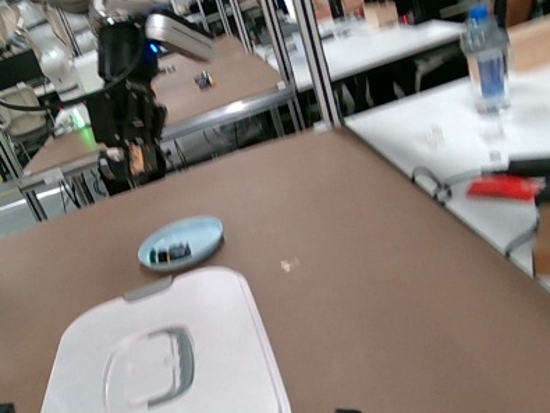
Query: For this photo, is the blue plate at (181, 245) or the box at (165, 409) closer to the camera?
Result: the box
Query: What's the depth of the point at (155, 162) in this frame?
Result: around 67.8 centimeters
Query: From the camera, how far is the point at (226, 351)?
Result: around 50.0 centimeters
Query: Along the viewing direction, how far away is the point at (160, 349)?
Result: around 52.8 centimeters
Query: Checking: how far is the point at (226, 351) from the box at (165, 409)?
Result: around 7.9 centimeters
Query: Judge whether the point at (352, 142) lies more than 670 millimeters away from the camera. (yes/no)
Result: yes
